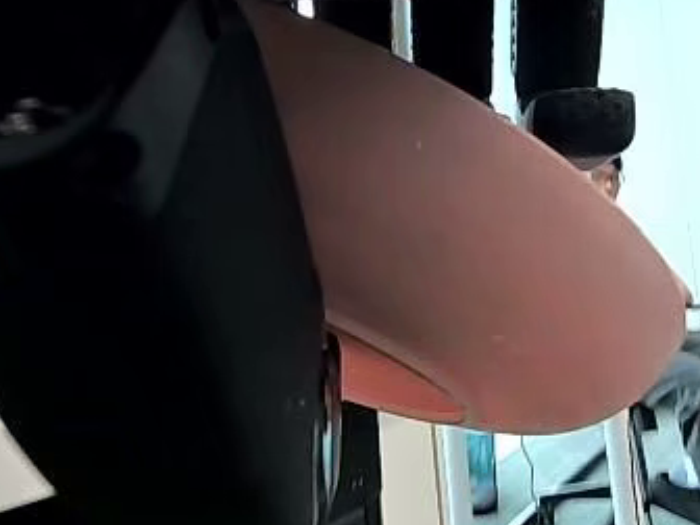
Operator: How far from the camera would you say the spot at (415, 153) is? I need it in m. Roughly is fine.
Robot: 0.08
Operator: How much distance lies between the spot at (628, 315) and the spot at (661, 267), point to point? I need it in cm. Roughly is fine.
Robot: 1
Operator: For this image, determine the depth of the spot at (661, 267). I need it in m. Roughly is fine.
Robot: 0.09
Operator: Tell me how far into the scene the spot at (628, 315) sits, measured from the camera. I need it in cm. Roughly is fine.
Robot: 9
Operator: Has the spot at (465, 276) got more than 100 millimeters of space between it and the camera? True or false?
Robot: false
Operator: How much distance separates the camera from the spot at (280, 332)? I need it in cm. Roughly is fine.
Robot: 7
